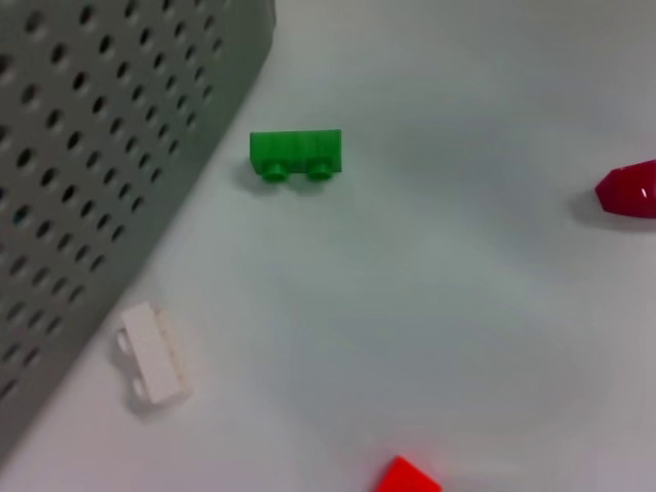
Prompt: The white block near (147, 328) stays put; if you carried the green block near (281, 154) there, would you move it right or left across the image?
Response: Left

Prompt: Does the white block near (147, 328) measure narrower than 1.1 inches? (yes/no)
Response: Yes

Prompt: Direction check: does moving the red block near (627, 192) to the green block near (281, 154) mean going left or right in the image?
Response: Left

